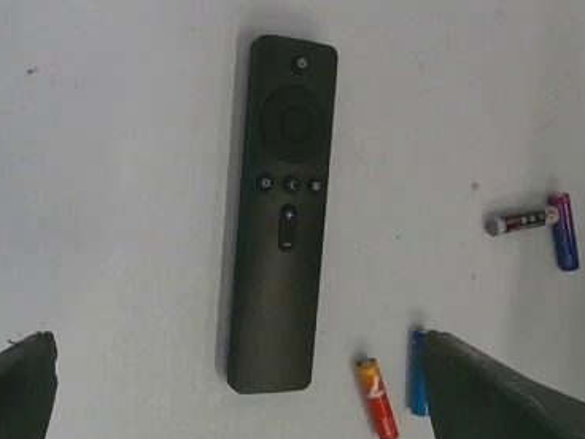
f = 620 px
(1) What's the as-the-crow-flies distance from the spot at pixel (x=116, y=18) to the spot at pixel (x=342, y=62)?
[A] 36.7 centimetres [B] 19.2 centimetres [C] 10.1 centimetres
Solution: [C] 10.1 centimetres
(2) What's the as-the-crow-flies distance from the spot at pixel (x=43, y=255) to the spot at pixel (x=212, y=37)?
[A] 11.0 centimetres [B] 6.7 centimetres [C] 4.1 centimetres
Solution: [A] 11.0 centimetres
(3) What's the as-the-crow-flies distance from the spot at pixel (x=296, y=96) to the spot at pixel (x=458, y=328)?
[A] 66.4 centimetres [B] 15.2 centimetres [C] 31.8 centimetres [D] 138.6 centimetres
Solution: [B] 15.2 centimetres
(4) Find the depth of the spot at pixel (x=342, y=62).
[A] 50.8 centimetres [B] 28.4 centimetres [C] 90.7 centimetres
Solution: [B] 28.4 centimetres
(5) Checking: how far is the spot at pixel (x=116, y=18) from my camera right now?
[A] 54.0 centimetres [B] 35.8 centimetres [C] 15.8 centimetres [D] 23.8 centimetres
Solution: [D] 23.8 centimetres
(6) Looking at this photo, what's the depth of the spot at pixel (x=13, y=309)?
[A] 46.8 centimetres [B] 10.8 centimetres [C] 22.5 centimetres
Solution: [C] 22.5 centimetres
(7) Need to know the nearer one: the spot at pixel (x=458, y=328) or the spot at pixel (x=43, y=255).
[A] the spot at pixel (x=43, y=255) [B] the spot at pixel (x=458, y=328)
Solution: [A] the spot at pixel (x=43, y=255)
